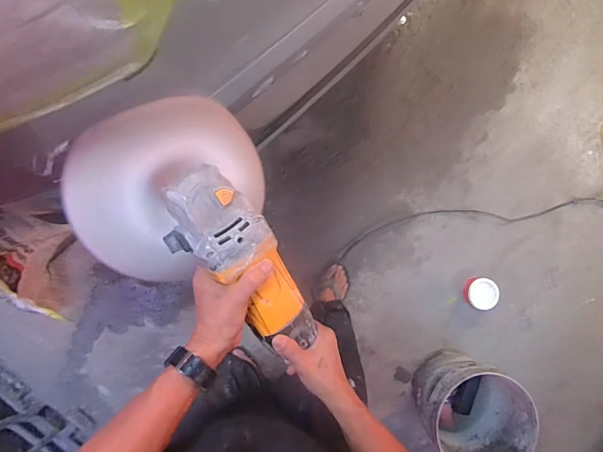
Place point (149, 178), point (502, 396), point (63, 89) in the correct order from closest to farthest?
point (63, 89) < point (149, 178) < point (502, 396)

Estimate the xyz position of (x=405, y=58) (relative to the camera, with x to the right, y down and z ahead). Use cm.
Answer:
(37.9, -60.5, 135.3)

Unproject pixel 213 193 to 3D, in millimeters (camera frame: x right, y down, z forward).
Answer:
(-96, -38, 454)

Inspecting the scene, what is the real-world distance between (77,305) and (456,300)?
122.3 centimetres

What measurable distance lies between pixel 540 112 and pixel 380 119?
63.9 centimetres

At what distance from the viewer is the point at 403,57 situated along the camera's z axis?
1.353 metres

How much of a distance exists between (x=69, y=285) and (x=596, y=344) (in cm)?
180.2

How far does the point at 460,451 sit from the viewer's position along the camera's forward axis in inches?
44.77

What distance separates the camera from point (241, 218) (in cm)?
46.4

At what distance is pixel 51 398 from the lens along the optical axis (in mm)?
1282

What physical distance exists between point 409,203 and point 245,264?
3.343 feet

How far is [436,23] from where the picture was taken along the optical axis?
1404 millimetres

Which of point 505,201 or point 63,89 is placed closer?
point 63,89

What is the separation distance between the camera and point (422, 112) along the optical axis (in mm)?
1362

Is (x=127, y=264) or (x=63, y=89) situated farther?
(x=127, y=264)

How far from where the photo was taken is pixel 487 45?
1.389 m

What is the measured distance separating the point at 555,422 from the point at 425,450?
0.476m

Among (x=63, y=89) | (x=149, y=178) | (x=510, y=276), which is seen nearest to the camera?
(x=63, y=89)

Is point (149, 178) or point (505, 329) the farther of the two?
point (505, 329)

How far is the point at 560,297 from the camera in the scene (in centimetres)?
134.3

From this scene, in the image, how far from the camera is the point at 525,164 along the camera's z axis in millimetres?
1363

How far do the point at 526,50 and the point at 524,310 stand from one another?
99.9 cm

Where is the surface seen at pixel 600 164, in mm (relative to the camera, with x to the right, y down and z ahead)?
(1164, -239, 1375)
